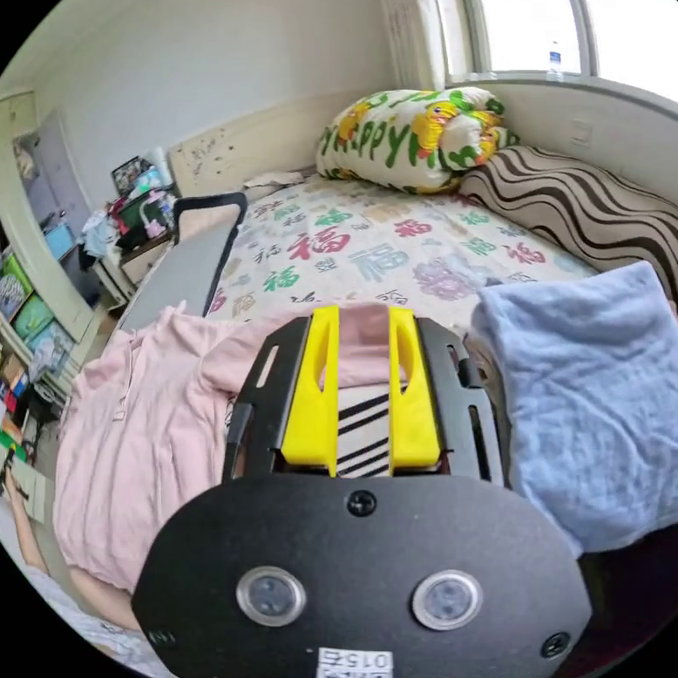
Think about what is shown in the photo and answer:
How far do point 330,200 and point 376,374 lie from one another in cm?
106.3

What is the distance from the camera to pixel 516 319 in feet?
0.81

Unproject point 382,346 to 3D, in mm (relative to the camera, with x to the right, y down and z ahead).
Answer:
(78, 14, 440)

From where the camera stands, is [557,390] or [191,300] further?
[191,300]

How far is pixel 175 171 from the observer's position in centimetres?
155.7

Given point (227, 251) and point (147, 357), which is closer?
point (147, 357)

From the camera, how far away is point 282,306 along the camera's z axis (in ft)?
2.04

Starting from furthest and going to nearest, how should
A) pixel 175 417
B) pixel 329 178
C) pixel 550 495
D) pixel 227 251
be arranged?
1. pixel 329 178
2. pixel 227 251
3. pixel 175 417
4. pixel 550 495

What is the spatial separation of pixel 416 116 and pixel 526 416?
1090 millimetres

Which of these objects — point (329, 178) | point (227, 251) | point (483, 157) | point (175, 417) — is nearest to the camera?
point (175, 417)

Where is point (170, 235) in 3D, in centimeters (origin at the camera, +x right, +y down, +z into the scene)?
(-129.4, -73.3, 151.8)

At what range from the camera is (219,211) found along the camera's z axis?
140.5 centimetres

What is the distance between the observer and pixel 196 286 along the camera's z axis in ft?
2.70

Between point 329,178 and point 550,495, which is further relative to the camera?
point 329,178

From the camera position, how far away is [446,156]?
2.495 feet

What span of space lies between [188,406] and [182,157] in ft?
7.31

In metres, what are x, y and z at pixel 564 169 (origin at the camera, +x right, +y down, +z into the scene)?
(0.766, -0.563, 0.478)

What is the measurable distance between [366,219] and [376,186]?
49.4cm

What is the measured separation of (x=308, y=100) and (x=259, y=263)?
178.0cm

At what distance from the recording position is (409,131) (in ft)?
2.43

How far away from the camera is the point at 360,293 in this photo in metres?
0.59

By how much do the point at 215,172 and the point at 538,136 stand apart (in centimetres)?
225.3

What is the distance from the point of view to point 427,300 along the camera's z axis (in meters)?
0.52
